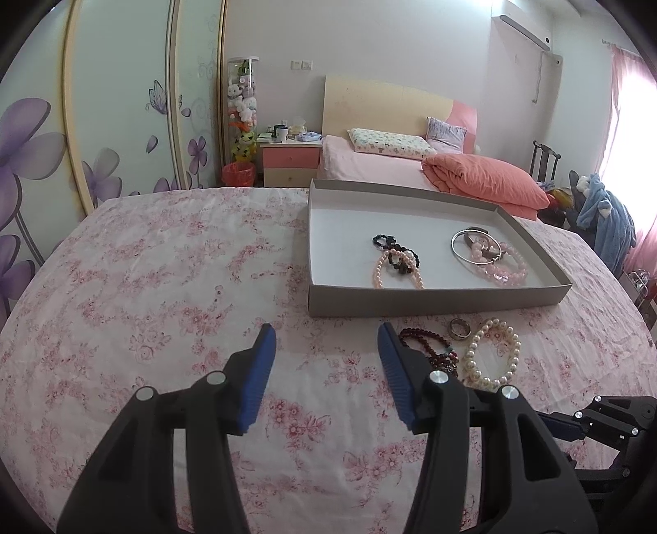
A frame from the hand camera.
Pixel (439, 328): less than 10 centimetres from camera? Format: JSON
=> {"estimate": false}
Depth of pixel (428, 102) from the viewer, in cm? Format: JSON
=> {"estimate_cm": 176.4}
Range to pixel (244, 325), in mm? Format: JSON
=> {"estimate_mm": 185}
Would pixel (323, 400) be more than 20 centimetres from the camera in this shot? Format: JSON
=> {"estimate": false}
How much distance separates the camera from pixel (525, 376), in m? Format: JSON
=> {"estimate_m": 0.156}
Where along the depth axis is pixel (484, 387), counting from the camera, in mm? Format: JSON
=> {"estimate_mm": 149}
